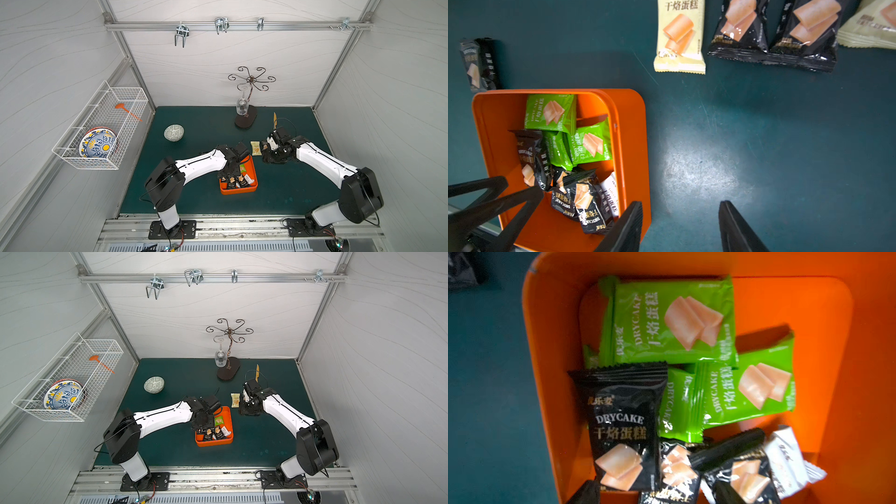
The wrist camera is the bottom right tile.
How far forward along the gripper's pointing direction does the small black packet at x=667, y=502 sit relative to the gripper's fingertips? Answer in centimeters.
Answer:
2.3 centimetres
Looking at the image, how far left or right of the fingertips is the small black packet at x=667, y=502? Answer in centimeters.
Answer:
Right 0.7 centimetres
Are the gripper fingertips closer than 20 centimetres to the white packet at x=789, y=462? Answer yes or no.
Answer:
Yes
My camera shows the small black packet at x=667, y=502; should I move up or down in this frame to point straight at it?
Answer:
Down
